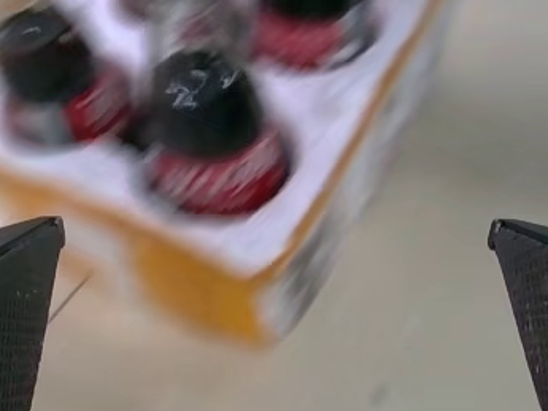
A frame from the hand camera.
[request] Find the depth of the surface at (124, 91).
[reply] 10.7 in
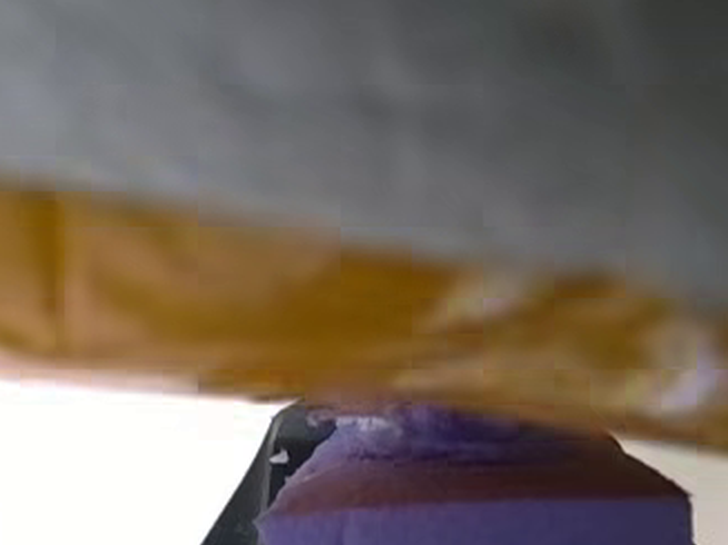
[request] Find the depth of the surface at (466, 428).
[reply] 2.5 in
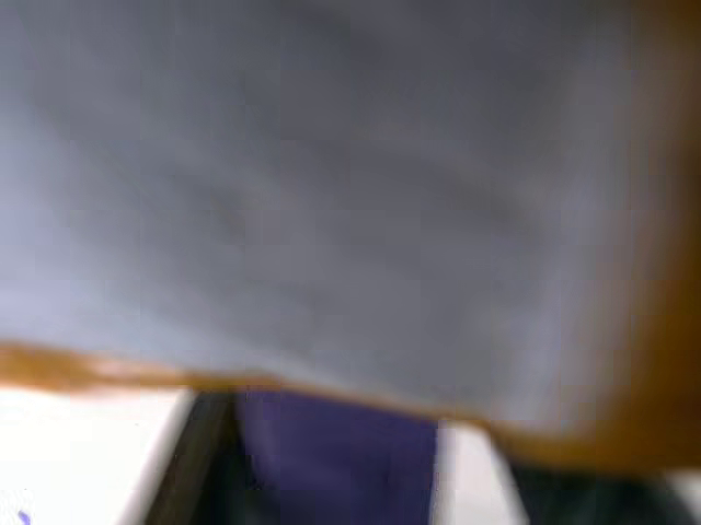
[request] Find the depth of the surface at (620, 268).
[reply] 3.7 in
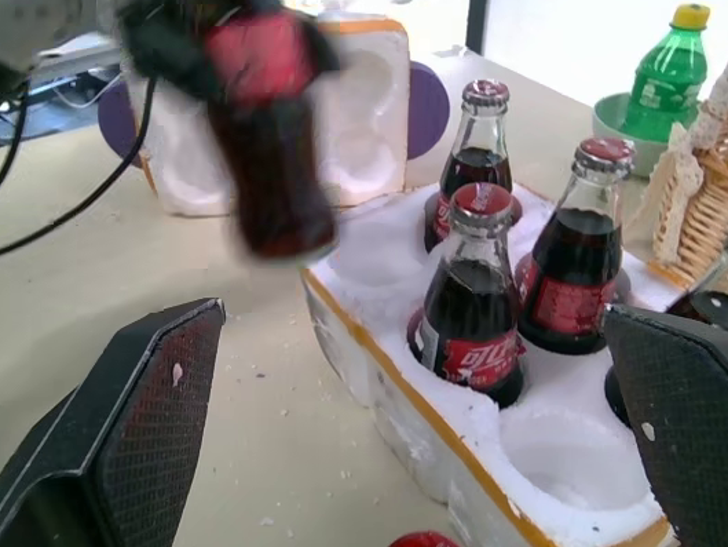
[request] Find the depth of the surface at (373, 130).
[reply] 20.5 in
